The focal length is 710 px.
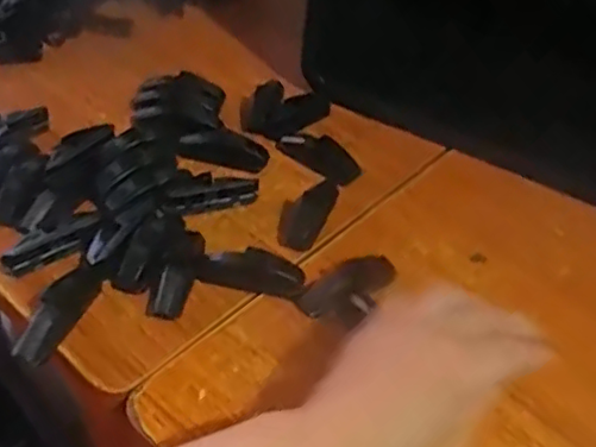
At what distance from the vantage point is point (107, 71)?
26.01 inches

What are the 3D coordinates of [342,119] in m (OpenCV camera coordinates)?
(0.040, -0.094, 0.646)

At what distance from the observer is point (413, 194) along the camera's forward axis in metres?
0.580

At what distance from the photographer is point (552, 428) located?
437mm

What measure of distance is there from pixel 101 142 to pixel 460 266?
0.292 meters

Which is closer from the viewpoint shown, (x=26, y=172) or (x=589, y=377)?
(x=589, y=377)

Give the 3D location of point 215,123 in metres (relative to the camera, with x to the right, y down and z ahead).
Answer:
(-0.070, -0.085, 0.607)

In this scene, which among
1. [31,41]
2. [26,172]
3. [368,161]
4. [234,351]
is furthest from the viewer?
[31,41]

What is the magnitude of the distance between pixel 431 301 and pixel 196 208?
21.8 cm

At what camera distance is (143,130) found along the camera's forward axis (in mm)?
567

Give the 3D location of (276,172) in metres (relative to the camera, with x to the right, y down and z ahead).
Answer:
(-0.017, -0.041, 0.576)

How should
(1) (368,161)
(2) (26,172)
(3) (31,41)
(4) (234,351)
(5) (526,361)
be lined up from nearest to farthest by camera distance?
(5) (526,361), (4) (234,351), (2) (26,172), (1) (368,161), (3) (31,41)

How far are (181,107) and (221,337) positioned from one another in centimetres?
22.8

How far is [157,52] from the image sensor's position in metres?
0.683

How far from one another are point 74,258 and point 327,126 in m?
0.256

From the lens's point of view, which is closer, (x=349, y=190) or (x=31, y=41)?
(x=349, y=190)

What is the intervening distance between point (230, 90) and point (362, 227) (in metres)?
0.192

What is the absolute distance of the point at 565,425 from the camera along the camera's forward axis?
0.441 meters

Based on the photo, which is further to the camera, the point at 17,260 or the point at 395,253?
the point at 395,253

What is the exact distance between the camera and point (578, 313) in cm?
50.8

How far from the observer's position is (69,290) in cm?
45.8

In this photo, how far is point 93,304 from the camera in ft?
1.531

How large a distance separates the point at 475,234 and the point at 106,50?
1.283ft
